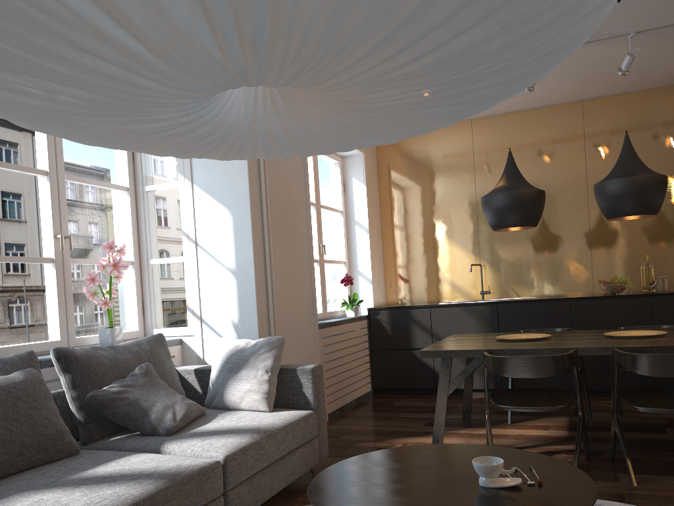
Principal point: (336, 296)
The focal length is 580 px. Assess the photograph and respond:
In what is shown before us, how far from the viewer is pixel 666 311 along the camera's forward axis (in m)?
4.86

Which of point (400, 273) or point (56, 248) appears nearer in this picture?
point (56, 248)

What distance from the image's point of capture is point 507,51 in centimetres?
104

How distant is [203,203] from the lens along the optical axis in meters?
4.03

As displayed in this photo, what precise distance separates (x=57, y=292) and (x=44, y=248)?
29.6m

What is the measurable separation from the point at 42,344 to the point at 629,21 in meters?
4.35

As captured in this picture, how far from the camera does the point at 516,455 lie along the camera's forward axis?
78.2 inches

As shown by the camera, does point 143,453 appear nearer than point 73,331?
Yes

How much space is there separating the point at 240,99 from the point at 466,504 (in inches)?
46.6

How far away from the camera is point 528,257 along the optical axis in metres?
5.94

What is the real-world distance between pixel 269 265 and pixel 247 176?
611 mm

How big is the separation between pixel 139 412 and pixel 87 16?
7.60ft

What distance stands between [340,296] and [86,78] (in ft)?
76.8

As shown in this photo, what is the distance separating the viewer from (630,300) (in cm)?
496

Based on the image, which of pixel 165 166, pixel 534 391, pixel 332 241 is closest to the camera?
pixel 534 391

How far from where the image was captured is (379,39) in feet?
2.96

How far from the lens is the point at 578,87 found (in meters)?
5.32

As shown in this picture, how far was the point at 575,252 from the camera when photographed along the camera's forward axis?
5.77 metres

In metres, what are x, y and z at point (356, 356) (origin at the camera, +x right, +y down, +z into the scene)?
(0.18, 0.57, 5.55)

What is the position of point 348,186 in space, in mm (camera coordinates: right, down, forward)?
(122, -1161, 6148)

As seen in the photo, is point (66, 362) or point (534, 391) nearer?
point (66, 362)

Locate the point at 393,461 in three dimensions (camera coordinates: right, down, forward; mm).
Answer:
(196, 568, 2008)

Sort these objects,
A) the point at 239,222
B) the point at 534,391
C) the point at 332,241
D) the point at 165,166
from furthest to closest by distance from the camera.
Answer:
the point at 165,166, the point at 332,241, the point at 239,222, the point at 534,391
